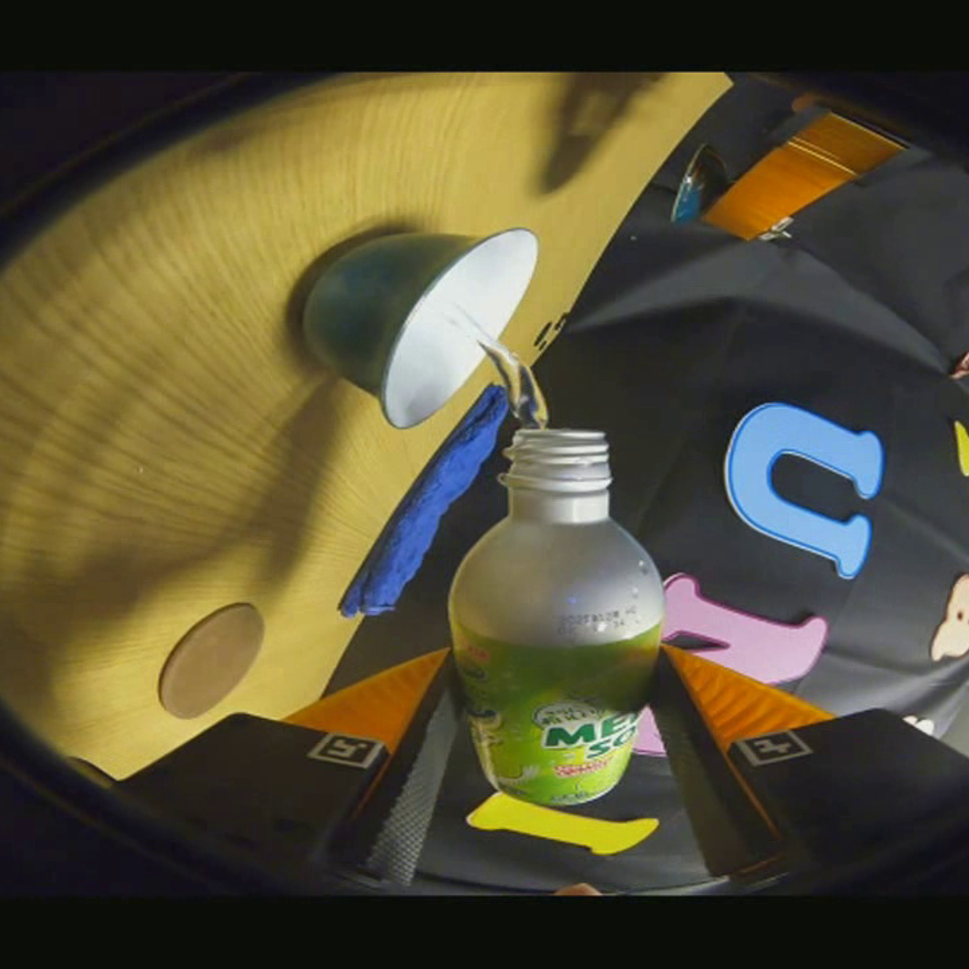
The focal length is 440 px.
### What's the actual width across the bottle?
around 6 cm

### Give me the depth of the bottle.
around 11 cm

